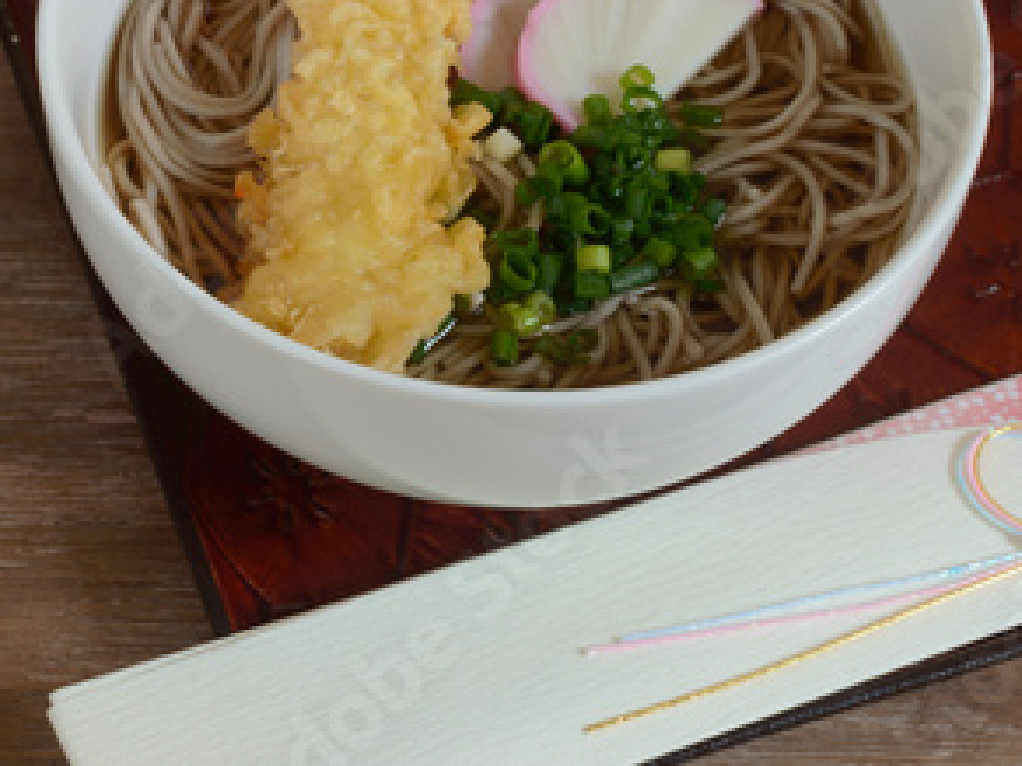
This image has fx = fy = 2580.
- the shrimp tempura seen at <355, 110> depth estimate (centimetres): 48
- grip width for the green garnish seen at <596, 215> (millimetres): 59
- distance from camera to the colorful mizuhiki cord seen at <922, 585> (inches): 17
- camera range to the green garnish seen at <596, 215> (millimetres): 485
